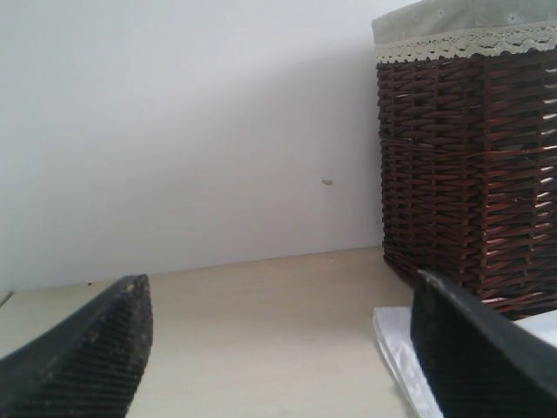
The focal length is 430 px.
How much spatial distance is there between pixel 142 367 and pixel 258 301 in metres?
0.487

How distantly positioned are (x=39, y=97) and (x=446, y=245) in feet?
1.892

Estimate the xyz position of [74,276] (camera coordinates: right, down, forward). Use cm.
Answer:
(-32.4, 13.9, 69.1)

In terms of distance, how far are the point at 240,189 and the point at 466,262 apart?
13.84 inches

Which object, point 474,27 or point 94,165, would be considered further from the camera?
point 94,165

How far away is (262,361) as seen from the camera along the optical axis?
46.6 cm

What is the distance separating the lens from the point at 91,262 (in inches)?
27.09

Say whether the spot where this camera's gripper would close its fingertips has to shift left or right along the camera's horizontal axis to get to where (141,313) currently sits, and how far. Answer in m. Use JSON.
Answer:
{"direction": "left", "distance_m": 0.036}

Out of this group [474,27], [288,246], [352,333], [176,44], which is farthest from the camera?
[288,246]

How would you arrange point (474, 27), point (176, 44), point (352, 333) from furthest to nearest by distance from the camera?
point (176, 44) > point (352, 333) > point (474, 27)

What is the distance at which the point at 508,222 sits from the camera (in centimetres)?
44.3

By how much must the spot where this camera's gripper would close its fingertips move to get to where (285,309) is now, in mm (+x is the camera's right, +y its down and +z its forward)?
(9, 126, 444)

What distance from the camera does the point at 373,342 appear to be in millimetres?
484

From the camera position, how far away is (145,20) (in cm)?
60.0

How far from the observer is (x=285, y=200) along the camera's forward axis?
2.291 feet

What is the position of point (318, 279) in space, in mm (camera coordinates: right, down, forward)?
(63, 134, 636)

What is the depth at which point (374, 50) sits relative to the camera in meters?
0.650

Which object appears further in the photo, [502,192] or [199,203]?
[199,203]

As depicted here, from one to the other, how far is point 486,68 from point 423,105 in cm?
9.4

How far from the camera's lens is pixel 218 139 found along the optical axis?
2.159ft

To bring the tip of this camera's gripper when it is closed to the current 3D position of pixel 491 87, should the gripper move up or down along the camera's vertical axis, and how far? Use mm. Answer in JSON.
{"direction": "up", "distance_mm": 129}

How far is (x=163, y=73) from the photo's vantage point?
0.622 metres

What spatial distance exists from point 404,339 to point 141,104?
47.2 cm

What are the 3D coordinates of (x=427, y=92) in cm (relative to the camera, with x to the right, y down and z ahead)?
(16.9, -10.8, 48.2)

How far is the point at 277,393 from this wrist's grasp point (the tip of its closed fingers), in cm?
34.2

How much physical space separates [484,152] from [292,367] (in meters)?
0.294

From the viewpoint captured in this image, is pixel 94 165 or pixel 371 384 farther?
pixel 94 165
